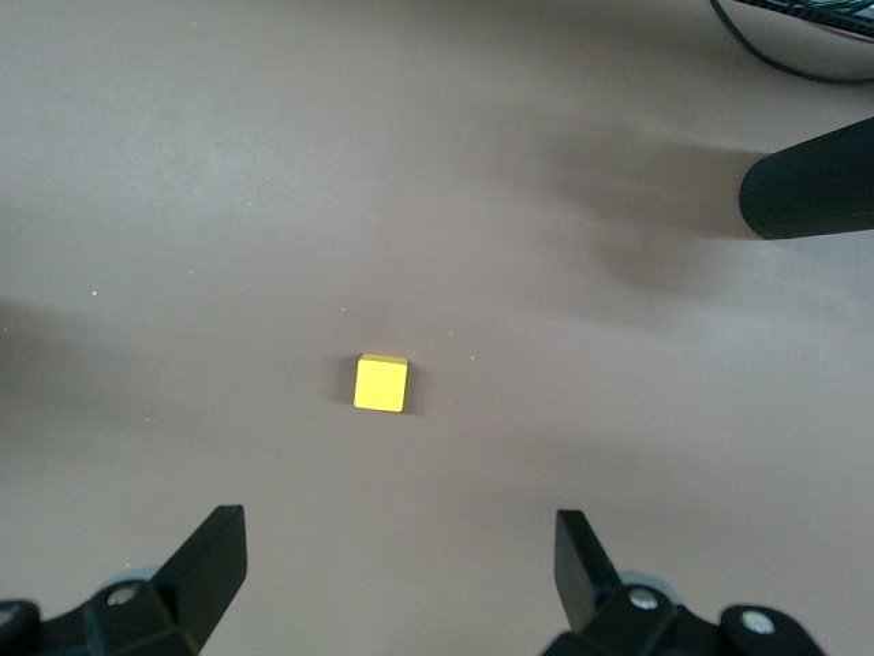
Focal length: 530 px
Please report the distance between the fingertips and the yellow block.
It measures 0.369 m.
